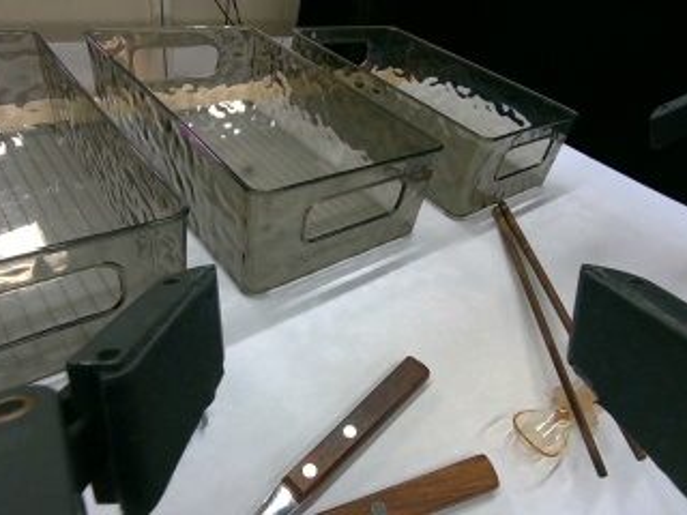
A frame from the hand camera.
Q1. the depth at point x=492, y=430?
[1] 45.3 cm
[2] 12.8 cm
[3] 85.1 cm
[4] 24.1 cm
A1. [4]

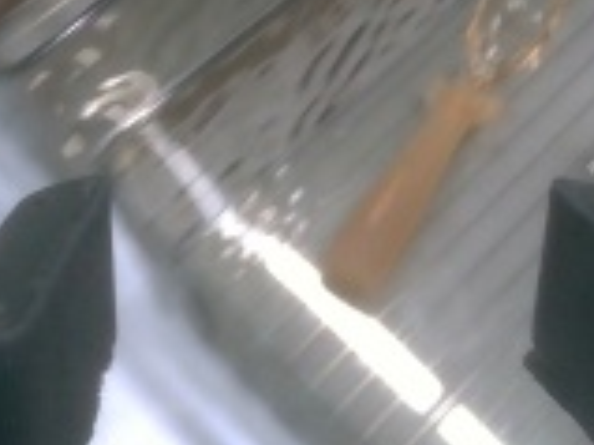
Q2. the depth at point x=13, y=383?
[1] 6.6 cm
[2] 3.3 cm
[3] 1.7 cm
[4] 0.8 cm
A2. [1]

